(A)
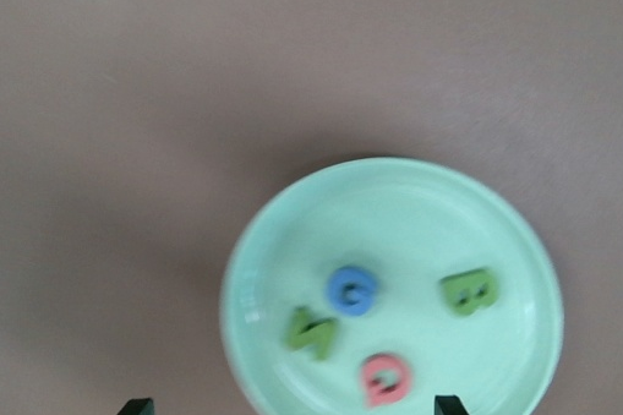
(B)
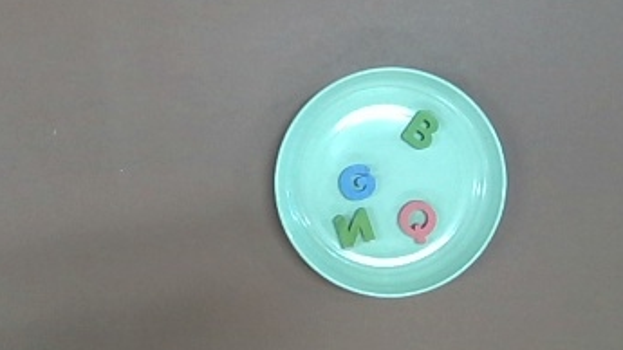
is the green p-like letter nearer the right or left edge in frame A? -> Right.
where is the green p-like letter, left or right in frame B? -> Right.
